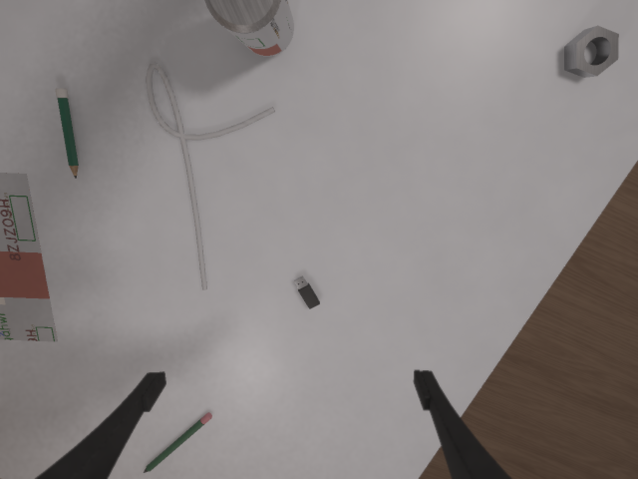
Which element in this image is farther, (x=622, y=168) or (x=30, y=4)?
(x=622, y=168)

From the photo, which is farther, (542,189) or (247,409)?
(247,409)

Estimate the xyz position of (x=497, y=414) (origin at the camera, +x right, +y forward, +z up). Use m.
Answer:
(0.638, 1.416, -0.624)

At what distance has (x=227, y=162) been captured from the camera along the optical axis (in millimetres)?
428

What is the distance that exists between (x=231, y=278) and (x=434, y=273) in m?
0.239

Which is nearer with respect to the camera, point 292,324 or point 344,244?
point 344,244

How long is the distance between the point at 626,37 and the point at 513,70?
110 millimetres

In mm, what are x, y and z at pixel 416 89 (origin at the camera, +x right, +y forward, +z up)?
(99, 404, 153)

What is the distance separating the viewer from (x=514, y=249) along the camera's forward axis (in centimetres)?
45.7

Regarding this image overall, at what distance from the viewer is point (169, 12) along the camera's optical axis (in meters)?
0.384

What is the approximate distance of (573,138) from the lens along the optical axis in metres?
0.419

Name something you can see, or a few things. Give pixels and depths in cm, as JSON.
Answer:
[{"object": "pen", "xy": [178, 442], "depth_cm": 53.4}, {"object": "pencil", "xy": [67, 129], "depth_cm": 40.8}, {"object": "can", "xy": [256, 23], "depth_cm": 26.7}, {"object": "nut", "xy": [603, 52], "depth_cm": 38.3}, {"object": "plug", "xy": [306, 292], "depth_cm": 46.4}]

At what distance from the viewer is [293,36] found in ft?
1.278

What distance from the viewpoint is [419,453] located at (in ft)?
1.804

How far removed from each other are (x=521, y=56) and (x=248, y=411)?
523 mm

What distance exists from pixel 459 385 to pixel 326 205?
0.295 metres

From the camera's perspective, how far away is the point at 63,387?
1.701 ft

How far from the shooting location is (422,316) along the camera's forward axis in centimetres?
48.4
